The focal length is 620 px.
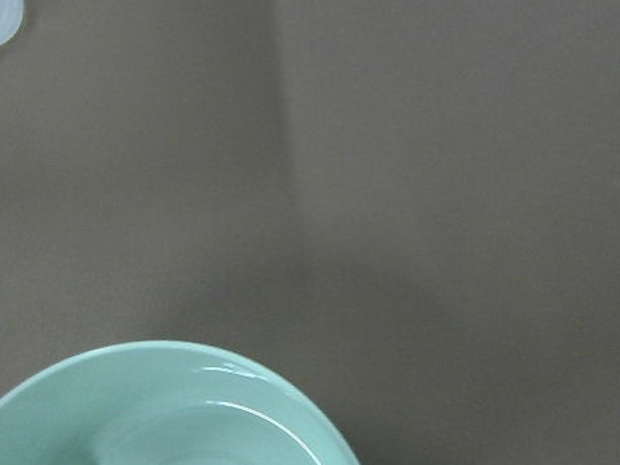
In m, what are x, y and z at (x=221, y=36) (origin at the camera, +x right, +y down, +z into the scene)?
(-0.029, -0.063, 0.206)

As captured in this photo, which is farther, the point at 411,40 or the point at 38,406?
the point at 411,40

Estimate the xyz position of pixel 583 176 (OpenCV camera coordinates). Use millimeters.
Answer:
(84, -17, 188)

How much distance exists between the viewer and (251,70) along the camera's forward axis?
0.203m

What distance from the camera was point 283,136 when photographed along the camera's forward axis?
0.198 meters

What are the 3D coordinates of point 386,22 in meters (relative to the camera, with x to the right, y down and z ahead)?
(0.025, -0.068, 0.202)

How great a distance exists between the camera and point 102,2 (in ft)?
0.692

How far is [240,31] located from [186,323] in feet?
0.313

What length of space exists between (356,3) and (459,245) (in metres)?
0.086

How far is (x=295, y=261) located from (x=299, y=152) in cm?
3.5

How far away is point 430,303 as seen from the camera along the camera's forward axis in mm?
185

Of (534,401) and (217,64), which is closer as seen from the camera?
(534,401)

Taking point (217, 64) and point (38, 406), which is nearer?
point (38, 406)

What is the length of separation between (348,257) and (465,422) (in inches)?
2.33

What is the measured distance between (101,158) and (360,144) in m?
0.082

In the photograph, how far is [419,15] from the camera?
20.2 centimetres

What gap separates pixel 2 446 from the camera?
158 mm

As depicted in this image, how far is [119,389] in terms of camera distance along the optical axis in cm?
16.9

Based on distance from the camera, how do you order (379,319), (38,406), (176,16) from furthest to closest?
(176,16), (379,319), (38,406)

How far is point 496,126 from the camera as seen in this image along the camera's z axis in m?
0.193

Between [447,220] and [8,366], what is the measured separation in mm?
141

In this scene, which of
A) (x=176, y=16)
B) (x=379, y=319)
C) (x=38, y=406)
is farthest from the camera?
(x=176, y=16)

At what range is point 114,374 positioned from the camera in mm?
164
